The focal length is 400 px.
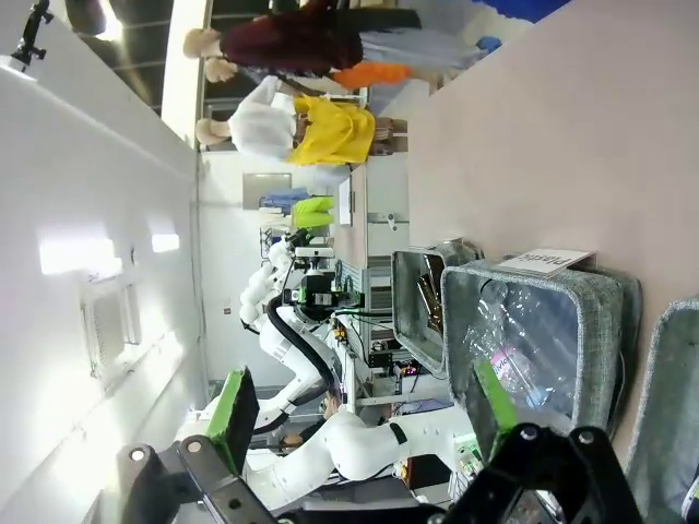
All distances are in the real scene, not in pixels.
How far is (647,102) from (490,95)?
1.084 feet

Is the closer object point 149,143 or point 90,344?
point 90,344

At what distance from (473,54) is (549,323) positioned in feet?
5.78

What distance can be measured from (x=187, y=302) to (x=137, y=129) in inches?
96.26

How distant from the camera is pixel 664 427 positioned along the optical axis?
0.25 metres

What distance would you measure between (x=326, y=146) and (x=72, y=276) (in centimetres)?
207.8

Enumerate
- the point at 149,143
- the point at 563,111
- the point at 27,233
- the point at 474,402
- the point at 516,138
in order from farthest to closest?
the point at 149,143 > the point at 27,233 > the point at 516,138 > the point at 563,111 > the point at 474,402

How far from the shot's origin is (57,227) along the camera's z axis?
225.9cm

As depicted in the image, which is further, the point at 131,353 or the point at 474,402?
the point at 131,353

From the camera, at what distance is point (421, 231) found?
0.97 meters

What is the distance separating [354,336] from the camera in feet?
7.82

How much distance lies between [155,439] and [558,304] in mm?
4144

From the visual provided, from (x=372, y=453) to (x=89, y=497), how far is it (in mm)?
2659

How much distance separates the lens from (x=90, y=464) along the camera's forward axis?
224.1cm

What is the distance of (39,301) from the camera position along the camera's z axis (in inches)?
79.37

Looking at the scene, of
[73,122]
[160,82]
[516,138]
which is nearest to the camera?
[516,138]

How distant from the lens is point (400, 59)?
73.23 inches

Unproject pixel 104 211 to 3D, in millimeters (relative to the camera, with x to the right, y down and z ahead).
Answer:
(-2141, -519, 2953)

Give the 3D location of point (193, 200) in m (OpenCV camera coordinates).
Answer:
(-2.362, -1.064, 5.587)

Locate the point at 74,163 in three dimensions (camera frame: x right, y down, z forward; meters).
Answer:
(-2.135, -0.834, 2.460)

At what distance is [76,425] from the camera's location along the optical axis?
2.20 meters

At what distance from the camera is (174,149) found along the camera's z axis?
188.21 inches

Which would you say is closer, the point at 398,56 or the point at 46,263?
the point at 398,56
